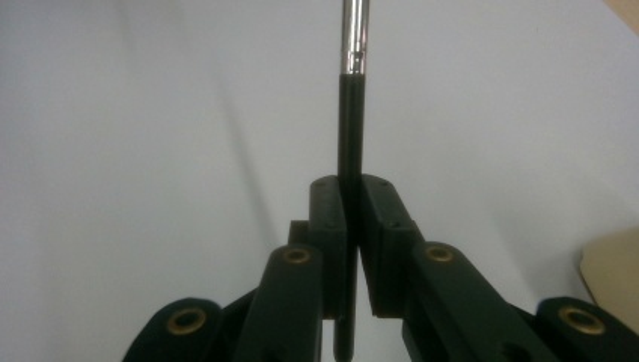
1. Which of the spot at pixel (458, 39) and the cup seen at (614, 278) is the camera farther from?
the spot at pixel (458, 39)
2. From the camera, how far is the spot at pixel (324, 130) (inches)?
8.7 inches
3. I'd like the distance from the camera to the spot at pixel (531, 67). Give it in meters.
0.259 meters
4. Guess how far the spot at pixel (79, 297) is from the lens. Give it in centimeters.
17.1 centimeters
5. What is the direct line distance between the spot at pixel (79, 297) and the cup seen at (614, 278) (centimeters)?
28.5 centimeters
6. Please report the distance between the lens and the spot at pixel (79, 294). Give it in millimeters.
171 millimeters
